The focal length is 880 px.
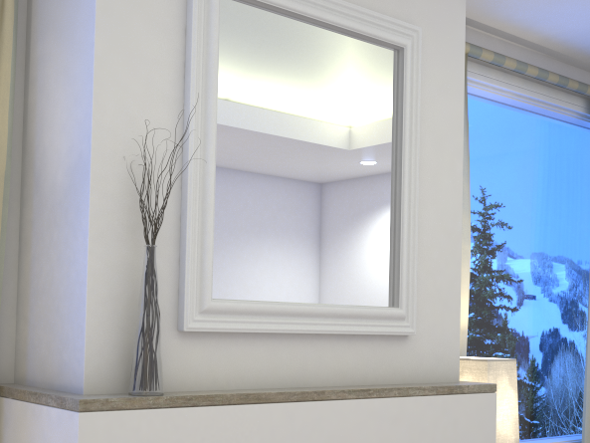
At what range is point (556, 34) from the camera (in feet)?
12.0

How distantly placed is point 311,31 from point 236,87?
33 centimetres

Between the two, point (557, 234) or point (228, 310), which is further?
point (557, 234)

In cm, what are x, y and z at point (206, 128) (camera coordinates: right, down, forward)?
(-22, -23, 220)

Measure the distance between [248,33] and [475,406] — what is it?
131 centimetres

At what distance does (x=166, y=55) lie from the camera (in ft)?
7.14

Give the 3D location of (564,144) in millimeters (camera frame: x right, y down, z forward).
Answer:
(1240, -348, 4140)

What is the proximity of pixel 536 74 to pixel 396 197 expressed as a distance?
140 centimetres

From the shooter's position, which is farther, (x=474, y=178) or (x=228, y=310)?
(x=474, y=178)

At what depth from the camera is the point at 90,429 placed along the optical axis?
185cm

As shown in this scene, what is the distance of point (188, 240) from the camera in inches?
84.2

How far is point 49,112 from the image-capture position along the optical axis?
2.21 m

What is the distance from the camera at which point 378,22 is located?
2.64 m

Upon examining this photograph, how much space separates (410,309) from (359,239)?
28 centimetres

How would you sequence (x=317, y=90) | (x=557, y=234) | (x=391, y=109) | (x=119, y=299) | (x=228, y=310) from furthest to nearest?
(x=557, y=234), (x=391, y=109), (x=317, y=90), (x=228, y=310), (x=119, y=299)

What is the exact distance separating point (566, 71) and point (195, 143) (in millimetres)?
2411

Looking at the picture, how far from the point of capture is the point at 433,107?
2.82m

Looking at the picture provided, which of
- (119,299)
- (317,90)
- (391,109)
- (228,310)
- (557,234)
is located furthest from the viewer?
(557,234)

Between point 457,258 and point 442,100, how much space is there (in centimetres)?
50

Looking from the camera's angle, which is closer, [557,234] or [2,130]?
[2,130]

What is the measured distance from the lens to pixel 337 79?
254cm

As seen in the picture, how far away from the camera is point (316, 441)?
2270mm

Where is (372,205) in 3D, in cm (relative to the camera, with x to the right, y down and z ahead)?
(23, -5, 260)
